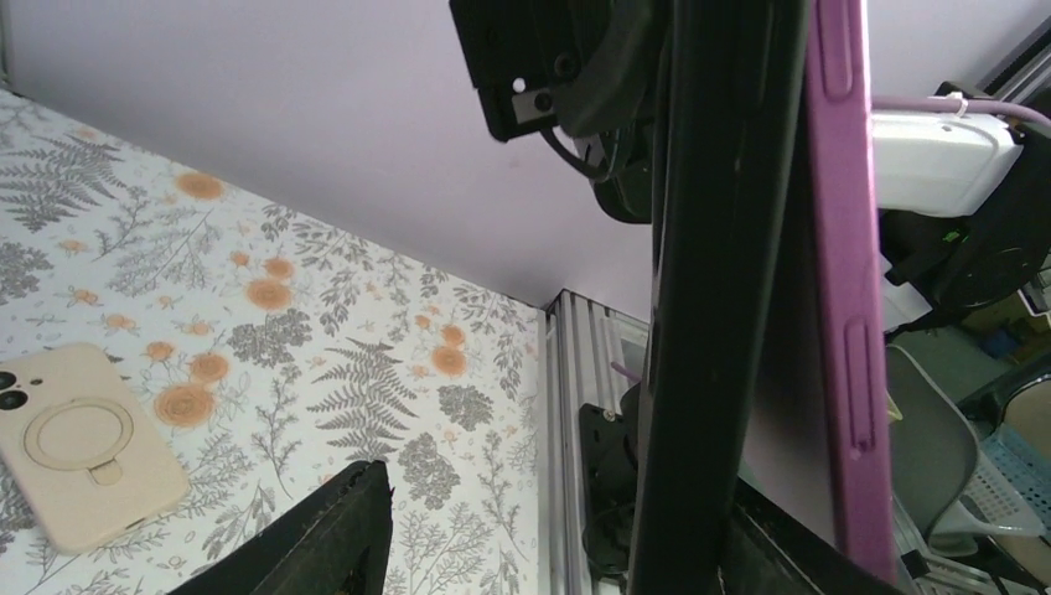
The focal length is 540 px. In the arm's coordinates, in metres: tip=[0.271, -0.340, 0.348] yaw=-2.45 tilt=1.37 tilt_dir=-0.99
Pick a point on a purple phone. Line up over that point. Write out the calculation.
Purple phone: at (816, 440)
Spot straight below the gripper: (538, 490)
Offset right in the image ≈ 0.026 m
Offset up in the image ≈ -0.007 m (as if seen from straight overhead; perspective puts the point's pixel above the landing spot)
Image right, in the arm's axes = (cos(yaw), sin(yaw)) = (cos(-2.45), sin(-2.45)) = (-0.770, -0.638)
Image up, in the arm's axes = (-sin(yaw), cos(yaw)) = (0.638, -0.770)
Move = offset right * image right + offset up * image up = 0.026 * (-0.770, -0.638) + (-0.007) * (0.638, -0.770) = (-0.024, -0.011) m
Target = tip + move = (0.271, -0.340) + (-0.024, -0.011) = (0.247, -0.351) m
Length of the move = sqrt((-0.024)^2 + (-0.011)^2) = 0.026 m
Lined up already (within 0.02 m)? 0.026 >= 0.02, so no
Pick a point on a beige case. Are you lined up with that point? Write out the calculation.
Beige case: at (93, 464)
Spot straight below the gripper: (538, 490)
Offset right in the image ≈ -0.165 m
Offset up in the image ≈ 0.152 m
Image right, in the arm's axes = (cos(yaw), sin(yaw)) = (cos(-2.45), sin(-2.45)) = (-0.770, -0.638)
Image up, in the arm's axes = (-sin(yaw), cos(yaw)) = (0.638, -0.770)
Move = offset right * image right + offset up * image up = -0.165 * (-0.770, -0.638) + 0.152 * (0.638, -0.770) = (0.224, -0.012) m
Target = tip + move = (0.271, -0.340) + (0.224, -0.012) = (0.495, -0.352) m
Length of the move = sqrt(0.224^2 + (-0.012)^2) = 0.224 m
Lined up (within 0.02 m)? 0.224 >= 0.02, so no
